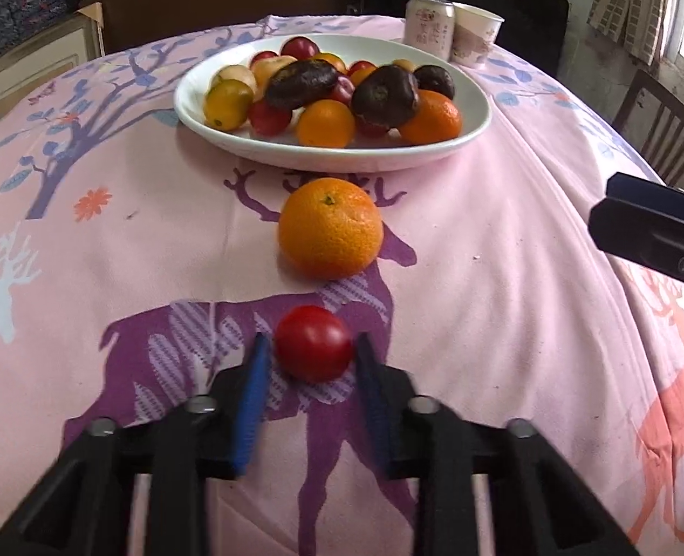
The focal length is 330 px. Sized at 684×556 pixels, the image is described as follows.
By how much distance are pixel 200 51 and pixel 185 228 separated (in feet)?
1.134

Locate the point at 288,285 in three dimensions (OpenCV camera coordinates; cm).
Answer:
(-2.5, 0.4, 15.6)

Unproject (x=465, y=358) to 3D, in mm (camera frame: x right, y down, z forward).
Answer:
(57, 37, 143)

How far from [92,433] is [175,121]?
0.259m

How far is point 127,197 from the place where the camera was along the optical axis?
181mm

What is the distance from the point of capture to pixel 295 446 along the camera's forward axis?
11.7 cm

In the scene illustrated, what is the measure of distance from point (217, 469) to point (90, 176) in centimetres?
24.0

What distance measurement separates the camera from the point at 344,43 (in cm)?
30.4

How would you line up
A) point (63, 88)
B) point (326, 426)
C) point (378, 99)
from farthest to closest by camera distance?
point (63, 88)
point (378, 99)
point (326, 426)

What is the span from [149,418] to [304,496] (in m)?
0.071

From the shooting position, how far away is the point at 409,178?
0.679 feet

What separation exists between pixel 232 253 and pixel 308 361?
0.250 feet

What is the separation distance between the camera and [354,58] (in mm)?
305

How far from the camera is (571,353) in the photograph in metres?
0.144

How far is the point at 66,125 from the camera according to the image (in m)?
0.241

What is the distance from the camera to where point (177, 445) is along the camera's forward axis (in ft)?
0.199

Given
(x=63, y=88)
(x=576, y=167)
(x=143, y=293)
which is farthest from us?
(x=63, y=88)

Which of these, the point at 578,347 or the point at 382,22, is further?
the point at 382,22

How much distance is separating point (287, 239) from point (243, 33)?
42.5 cm

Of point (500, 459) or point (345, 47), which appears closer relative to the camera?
point (500, 459)

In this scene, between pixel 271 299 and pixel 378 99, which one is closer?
pixel 271 299

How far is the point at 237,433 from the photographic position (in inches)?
2.86

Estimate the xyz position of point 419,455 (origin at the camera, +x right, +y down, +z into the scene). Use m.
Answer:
(0.020, 0.043, 0.071)
